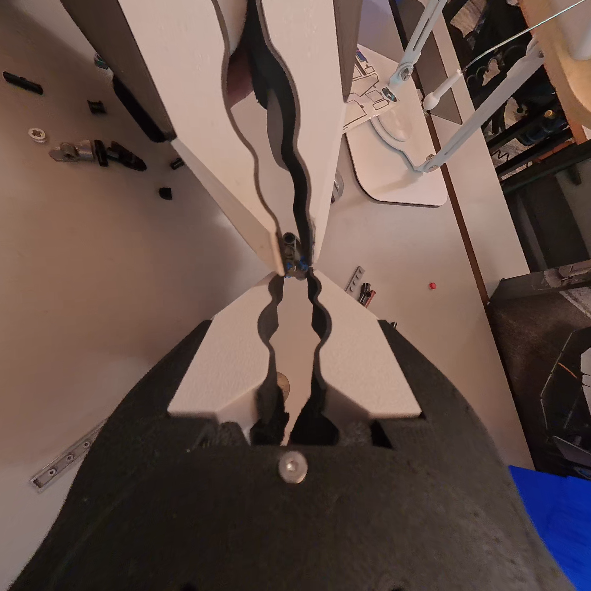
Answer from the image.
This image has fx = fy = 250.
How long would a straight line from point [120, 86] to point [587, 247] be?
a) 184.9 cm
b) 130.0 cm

b)

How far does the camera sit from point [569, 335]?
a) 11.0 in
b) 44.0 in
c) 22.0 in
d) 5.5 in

a)

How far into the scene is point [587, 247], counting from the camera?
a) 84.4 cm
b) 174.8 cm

a)

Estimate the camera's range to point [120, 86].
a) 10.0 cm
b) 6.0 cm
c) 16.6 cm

a)

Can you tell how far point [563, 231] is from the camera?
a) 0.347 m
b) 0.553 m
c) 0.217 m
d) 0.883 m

d)

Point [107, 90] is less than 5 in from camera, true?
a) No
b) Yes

a)

